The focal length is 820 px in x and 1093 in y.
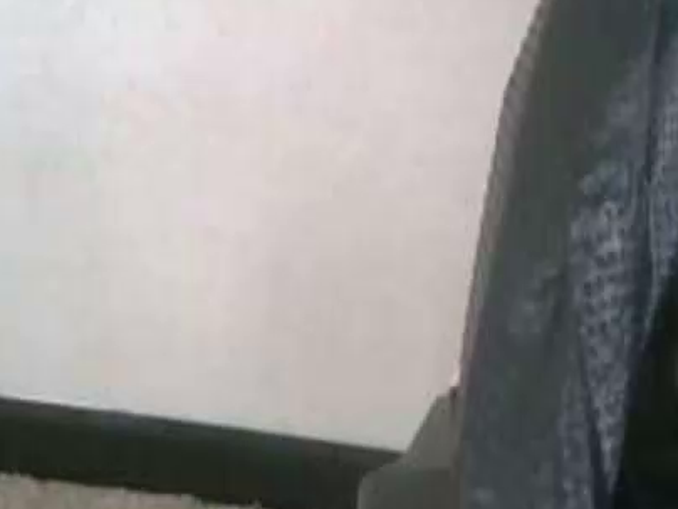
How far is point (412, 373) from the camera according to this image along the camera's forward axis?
1.761 ft

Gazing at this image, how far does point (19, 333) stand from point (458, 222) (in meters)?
0.279

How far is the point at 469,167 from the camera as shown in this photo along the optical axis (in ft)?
1.496

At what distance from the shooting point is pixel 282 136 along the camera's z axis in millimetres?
452

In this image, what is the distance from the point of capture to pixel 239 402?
55.6cm

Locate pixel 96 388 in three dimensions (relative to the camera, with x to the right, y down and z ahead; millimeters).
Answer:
(-157, 68, 553)

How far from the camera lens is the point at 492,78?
42.9cm

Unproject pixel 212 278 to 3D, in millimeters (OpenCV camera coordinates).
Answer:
(-73, 12, 504)

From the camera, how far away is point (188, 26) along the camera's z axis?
1.392ft

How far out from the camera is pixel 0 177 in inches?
18.62

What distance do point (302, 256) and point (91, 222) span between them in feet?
0.394

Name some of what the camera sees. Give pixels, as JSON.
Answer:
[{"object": "bag", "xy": [531, 444]}]

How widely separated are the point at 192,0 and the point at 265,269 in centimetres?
13.1

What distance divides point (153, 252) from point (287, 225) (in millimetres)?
81

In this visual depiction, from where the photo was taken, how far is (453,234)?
48.0 cm
